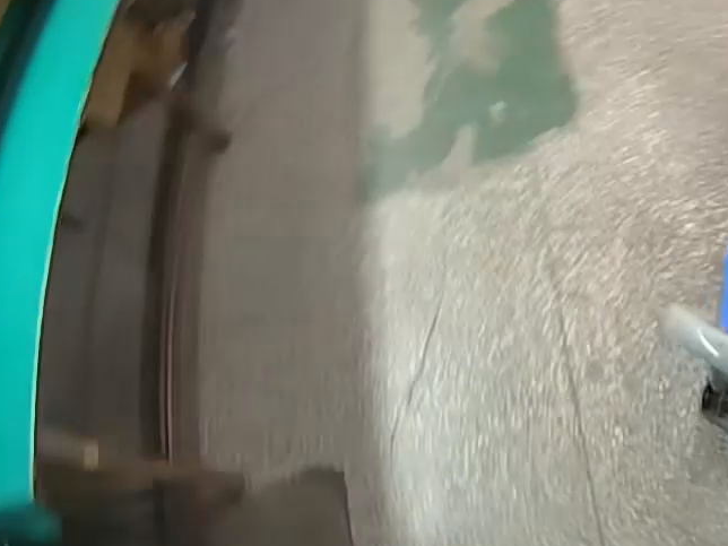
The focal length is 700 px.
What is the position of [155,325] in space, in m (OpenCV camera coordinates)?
(-0.643, 0.135, 2.043)

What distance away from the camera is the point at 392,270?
5.622 ft

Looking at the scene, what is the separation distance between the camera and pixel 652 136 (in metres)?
1.482

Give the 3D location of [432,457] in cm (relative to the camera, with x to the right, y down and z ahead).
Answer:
(14.2, 40.0, 148.3)

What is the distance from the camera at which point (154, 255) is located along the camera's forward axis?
2.119 meters

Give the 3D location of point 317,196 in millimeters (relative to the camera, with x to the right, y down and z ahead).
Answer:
(-133, -207, 1899)

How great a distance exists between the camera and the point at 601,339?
1.374m

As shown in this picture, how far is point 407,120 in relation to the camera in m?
1.861

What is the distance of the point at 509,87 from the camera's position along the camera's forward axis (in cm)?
174.4

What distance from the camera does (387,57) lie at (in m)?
2.002

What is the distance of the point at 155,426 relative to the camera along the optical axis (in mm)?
1964

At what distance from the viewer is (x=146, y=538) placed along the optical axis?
75.90 inches
